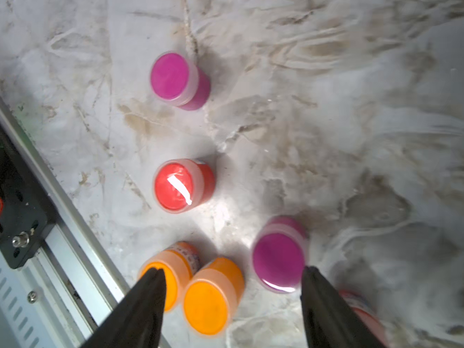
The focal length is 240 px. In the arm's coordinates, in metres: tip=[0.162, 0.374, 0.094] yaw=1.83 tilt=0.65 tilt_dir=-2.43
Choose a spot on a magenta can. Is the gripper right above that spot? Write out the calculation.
Magenta can: pixel (278, 264)
Going straight down, the gripper lands at: (257, 248)
Offset right in the image ≈ 0.012 m
Offset up in the image ≈ -0.007 m
Image right, in the arm's axes = (cos(yaw), sin(yaw)) = (cos(1.83), sin(1.83)) = (-0.256, 0.967)
Image up, in the arm's axes = (-sin(yaw), cos(yaw)) = (-0.967, -0.256)
Move = offset right × image right + offset up × image up = 0.012 × (-0.256, 0.967) + (-0.007) × (-0.967, -0.256) = (0.004, 0.013) m
New position = tip + move = (0.162, 0.374) + (0.004, 0.013) = (0.166, 0.387) m
Distance to move = √(0.004² + 0.013²) = 0.014 m
Lined up (within 0.02 m)? 0.014 < 0.02, so yes
